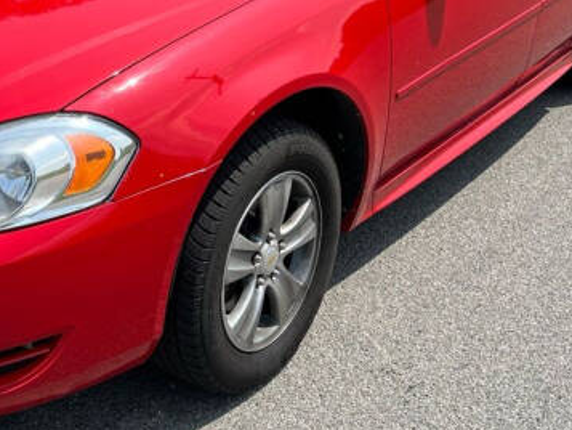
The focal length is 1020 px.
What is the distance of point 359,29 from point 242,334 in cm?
91

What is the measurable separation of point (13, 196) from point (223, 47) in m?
0.68

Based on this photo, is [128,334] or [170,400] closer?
[128,334]

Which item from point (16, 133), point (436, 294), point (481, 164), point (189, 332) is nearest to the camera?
point (16, 133)

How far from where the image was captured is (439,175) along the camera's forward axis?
440 centimetres

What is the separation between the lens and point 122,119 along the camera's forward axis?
225 cm

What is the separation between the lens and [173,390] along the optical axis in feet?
9.50

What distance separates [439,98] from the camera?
349cm

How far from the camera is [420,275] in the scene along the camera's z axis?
3609 mm

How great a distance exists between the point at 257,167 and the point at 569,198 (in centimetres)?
207

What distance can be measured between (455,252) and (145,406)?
143cm

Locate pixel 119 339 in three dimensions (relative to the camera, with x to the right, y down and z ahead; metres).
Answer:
(-0.39, 0.29, 2.39)

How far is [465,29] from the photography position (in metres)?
3.50

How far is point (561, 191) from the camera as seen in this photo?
432 centimetres

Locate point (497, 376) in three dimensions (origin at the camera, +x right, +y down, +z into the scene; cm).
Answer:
(60, 46, 311)

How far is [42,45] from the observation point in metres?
2.40

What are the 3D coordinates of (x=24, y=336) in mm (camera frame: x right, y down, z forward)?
(-566, 264, 2199)

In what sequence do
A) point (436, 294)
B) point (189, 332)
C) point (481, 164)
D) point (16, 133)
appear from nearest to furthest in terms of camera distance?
point (16, 133)
point (189, 332)
point (436, 294)
point (481, 164)

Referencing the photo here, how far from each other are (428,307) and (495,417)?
0.57 meters

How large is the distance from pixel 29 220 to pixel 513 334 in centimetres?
175

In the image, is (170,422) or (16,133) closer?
(16,133)

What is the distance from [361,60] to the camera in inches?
115

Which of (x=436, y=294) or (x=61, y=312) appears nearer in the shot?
(x=61, y=312)
